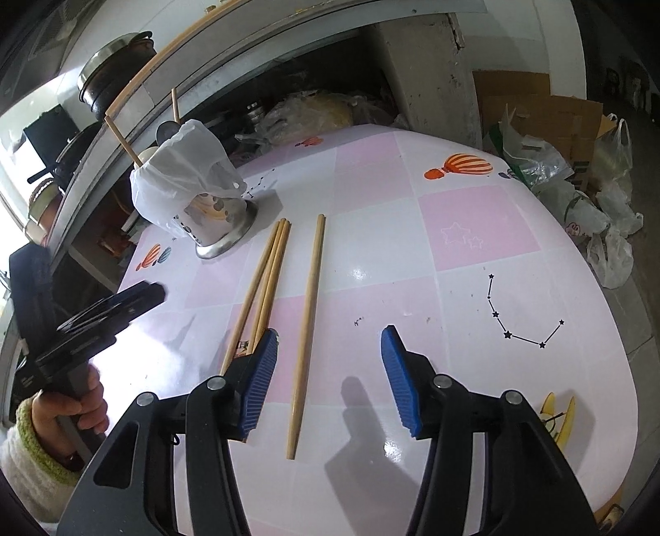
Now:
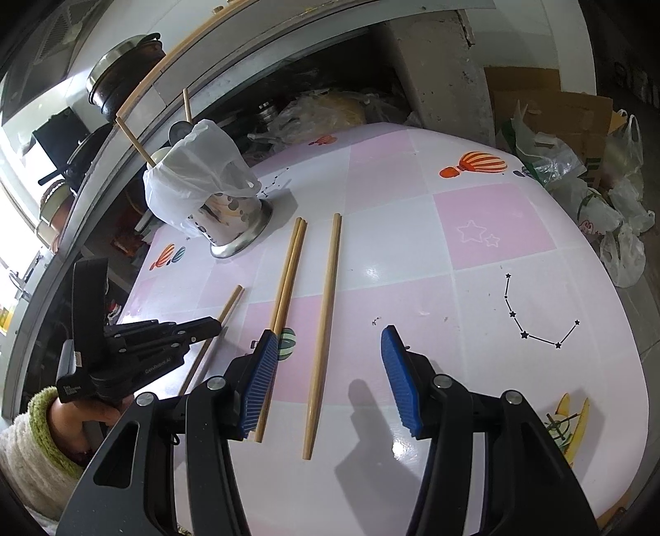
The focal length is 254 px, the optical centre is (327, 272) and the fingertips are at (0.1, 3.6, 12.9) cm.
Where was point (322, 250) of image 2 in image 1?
[306, 251]
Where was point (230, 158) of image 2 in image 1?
[217, 158]
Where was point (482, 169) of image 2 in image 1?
[467, 171]
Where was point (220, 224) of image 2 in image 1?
[205, 225]
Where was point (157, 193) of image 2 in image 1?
[144, 193]
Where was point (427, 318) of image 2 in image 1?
[410, 319]
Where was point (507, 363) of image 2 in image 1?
[490, 363]
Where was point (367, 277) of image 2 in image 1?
[351, 278]
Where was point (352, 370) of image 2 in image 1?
[335, 370]
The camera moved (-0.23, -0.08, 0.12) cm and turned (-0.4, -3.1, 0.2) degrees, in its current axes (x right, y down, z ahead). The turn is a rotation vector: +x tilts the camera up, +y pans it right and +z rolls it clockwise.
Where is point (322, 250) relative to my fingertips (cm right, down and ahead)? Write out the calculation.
In image 1: (306, 251)
Lens distortion: small
With the camera's turn undone = (306, 251) rotated by (0.4, 3.1, -0.2) degrees = (320, 249)
Shift in x = 320 - 322 = -2 px, too small to triangulate
Depth by eye: about 25.8 cm
Right of the camera = (x - centre x) * depth / focal length = (322 - 327) * 25.8 / 254 = -0.5 cm
Down from the camera = (y - centre y) * depth / focal length = (250 - 272) * 25.8 / 254 = -2.2 cm
Offset = (right, down, depth) - fingertips = (-0.5, -2.2, 25.8) - (0.1, 3.6, 12.9) = (-0.6, -5.8, 12.9) cm
Is that point where the fingertips would close? no
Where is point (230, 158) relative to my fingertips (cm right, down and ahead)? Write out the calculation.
In image 1: (217, 158)
Lens distortion: too large to triangulate
Depth by eye: about 27.5 cm
Right of the camera: about -11.9 cm
Down from the camera: about -14.1 cm
Offset = (right, down, depth) - fingertips = (-11.9, -14.1, 27.5) - (0.1, 3.6, 12.9) = (-12.0, -17.7, 14.6) cm
Is that point where the fingertips would close? no
